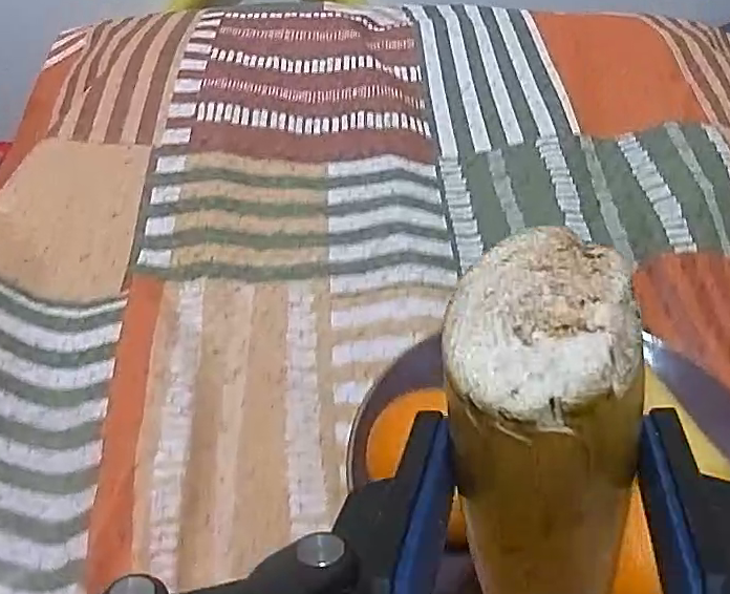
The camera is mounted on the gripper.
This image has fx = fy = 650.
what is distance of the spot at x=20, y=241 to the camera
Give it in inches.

14.0 inches

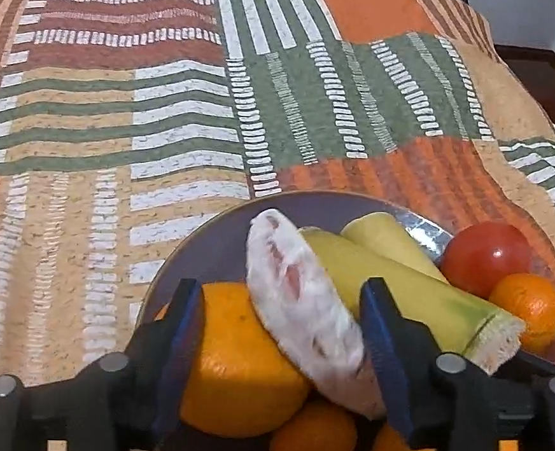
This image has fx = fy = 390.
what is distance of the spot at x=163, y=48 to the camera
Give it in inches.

11.7 inches

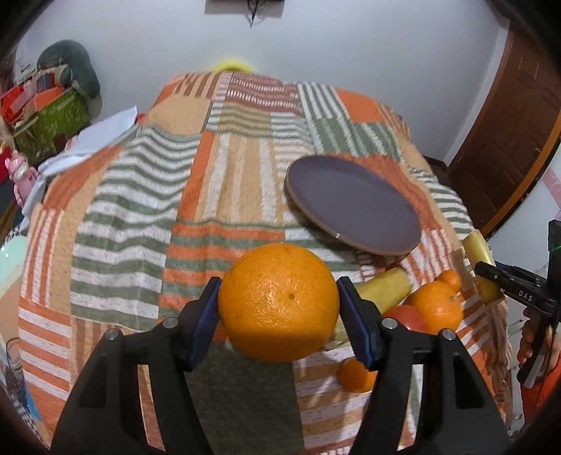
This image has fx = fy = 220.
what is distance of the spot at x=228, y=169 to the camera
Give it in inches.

10.5 inches

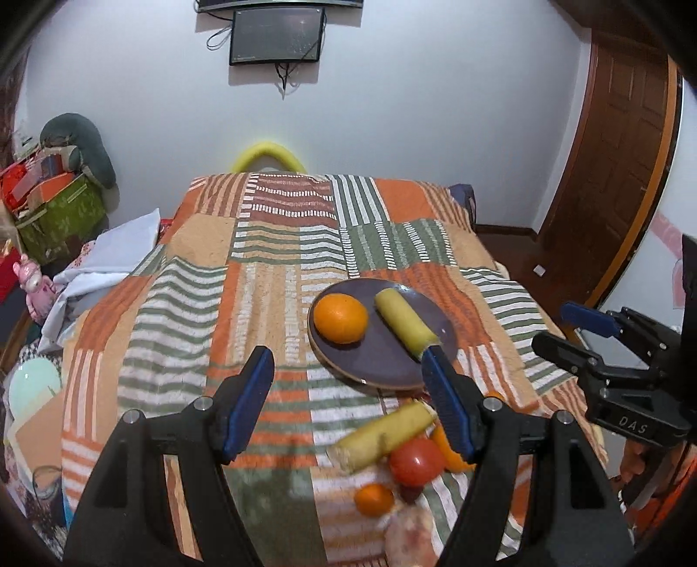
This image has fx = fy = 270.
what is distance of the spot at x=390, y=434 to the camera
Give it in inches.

8.4 inches

